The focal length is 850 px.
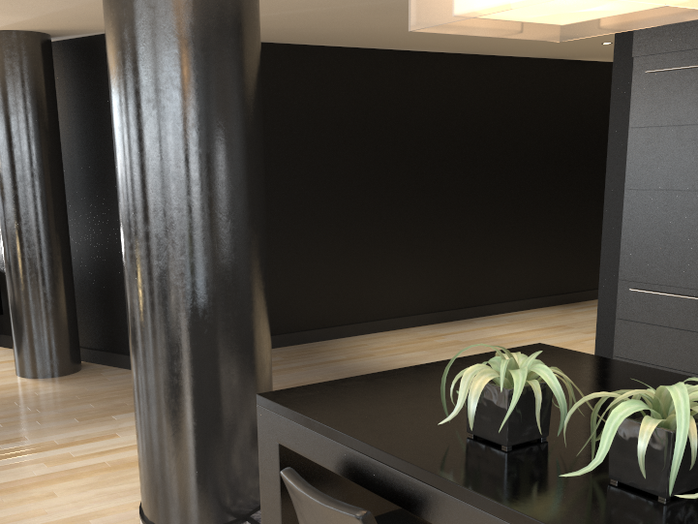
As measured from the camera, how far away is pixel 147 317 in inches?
133

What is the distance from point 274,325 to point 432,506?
20.7 ft

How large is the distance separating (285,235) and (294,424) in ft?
19.1

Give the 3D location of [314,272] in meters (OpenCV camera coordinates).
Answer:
(-0.34, 0.11, 8.28)

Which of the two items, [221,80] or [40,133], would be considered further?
[40,133]

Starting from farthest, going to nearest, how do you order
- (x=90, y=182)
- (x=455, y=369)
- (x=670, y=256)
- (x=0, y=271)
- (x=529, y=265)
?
1. (x=529, y=265)
2. (x=0, y=271)
3. (x=90, y=182)
4. (x=670, y=256)
5. (x=455, y=369)

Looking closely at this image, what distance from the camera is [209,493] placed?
11.4ft

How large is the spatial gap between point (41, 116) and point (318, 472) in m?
5.27

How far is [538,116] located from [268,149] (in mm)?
3408

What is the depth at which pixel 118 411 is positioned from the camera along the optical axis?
604 centimetres

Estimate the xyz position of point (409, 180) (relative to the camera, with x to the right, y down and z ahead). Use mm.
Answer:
(608, -801, 8834)

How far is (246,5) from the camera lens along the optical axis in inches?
139

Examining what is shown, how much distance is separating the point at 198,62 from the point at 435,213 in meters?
5.94

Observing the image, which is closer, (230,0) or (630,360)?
(230,0)

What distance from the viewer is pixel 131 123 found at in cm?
331

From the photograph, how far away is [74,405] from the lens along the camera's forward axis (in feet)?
20.3

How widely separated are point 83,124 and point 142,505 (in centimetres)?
445

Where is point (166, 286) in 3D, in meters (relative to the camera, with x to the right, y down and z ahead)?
(-0.72, 0.09, 3.35)

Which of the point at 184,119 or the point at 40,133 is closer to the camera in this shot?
the point at 184,119

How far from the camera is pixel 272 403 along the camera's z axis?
2410mm

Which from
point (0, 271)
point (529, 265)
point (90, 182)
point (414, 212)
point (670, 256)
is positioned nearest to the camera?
point (670, 256)

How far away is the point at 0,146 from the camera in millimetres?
6821

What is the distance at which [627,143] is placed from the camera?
16.9 feet
